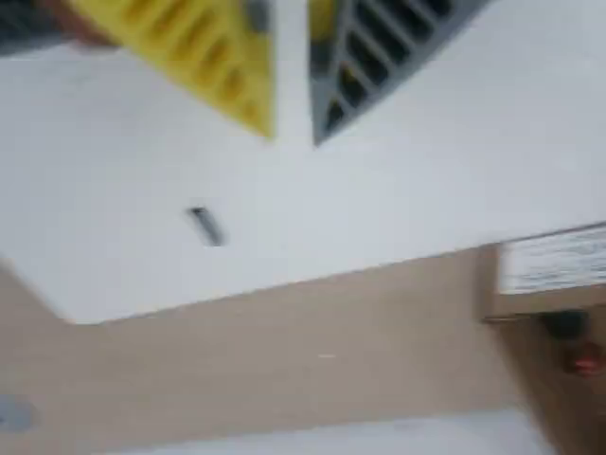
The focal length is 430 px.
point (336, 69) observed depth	4.0 in
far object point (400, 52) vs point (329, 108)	Point (329, 108)
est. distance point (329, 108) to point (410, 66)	1.1 in
